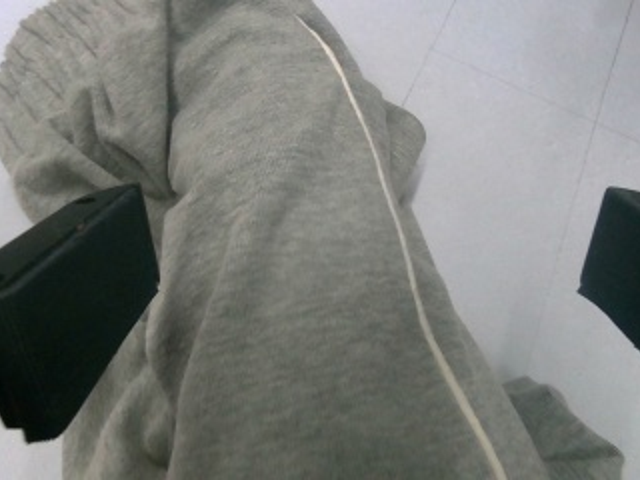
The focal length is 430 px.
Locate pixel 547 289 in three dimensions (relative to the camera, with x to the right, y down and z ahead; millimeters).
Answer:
(97, 21, 180)

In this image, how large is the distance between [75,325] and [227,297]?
32 millimetres

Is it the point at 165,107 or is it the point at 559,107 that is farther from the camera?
the point at 559,107

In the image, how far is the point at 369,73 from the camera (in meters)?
0.21

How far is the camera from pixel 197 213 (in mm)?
110

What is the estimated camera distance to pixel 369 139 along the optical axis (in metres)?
0.12

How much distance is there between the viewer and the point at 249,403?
93 mm

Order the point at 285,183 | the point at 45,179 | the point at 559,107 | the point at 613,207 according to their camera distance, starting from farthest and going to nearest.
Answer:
the point at 559,107 > the point at 45,179 > the point at 285,183 > the point at 613,207

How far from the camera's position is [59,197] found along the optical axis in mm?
144

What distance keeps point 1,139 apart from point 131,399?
104 mm

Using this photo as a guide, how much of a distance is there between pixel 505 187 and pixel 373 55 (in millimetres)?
92

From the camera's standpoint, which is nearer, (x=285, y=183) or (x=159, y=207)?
(x=285, y=183)

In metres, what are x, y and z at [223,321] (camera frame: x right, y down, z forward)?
(-0.021, 0.017, 0.093)

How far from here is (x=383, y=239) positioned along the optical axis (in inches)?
4.30

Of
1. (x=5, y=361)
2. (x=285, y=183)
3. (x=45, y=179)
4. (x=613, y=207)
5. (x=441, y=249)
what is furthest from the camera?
(x=441, y=249)

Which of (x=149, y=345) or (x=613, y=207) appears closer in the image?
(x=613, y=207)

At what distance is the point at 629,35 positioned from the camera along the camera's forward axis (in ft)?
0.76

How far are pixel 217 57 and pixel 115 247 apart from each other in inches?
3.36

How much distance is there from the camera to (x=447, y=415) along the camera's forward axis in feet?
0.33

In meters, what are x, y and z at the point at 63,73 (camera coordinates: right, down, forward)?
(-0.085, -0.056, 0.147)

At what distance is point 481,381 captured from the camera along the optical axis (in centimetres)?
10.9

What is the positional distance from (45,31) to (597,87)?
24.9cm

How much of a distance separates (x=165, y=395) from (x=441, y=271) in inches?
4.58
